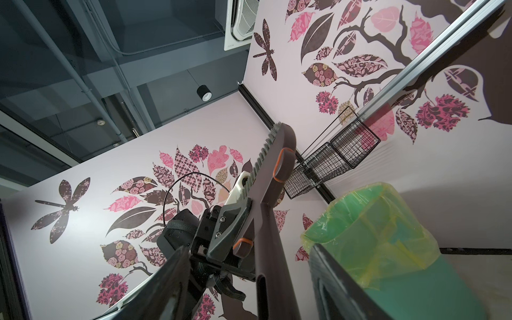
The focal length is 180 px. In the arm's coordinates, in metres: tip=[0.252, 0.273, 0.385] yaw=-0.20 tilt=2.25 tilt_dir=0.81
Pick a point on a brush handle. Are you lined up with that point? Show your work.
Brush handle: pixel (266, 249)
Spot straight below the gripper: (273, 302)
Error right in the image: about 0.011 m, ignoring height (the point only appears left of the landing spot because of the viewpoint)
Error up in the image: about 0.026 m
Image right, in the arm's axes = (cos(yaw), sin(yaw)) = (cos(-0.20), sin(-0.20)) = (0.980, -0.199)
Image up, in the arm's axes = (-sin(yaw), cos(yaw)) = (0.199, 0.980)
Move = error right * image right + error up * image up = 0.011 * (0.980, -0.199) + 0.026 * (0.199, 0.980) = (0.016, 0.023) m
New position = tip + move = (0.252, 0.273) + (0.016, 0.023) = (0.268, 0.296) m
Distance to move = sqrt(0.016^2 + 0.023^2) = 0.028 m
Lined up (within 0.02 m)? 0.028 >= 0.02, so no
